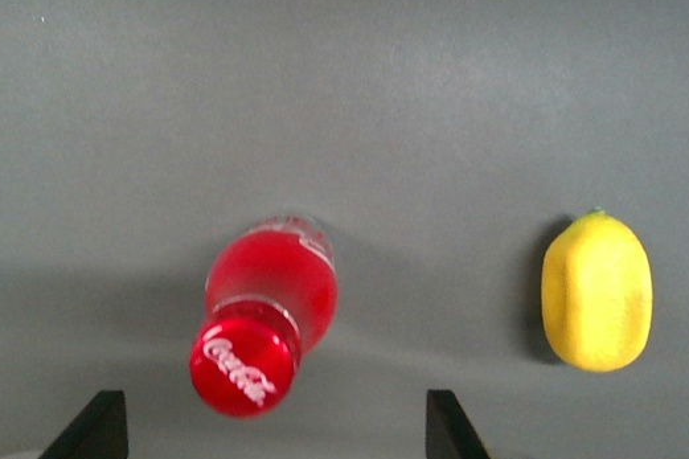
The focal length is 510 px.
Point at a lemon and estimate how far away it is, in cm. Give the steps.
Position in the image: (597, 277)
Edges: (596, 210), (596, 371)
Apparent span = 371 - 210 = 161 px
Physical span ≈ 8.4 cm
Depth = focal length × physical span / apparent span = 510 × 8.4 / 161 = 26.6 cm
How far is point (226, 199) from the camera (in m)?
0.30
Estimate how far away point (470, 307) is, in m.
0.30
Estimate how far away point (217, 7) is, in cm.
29.4
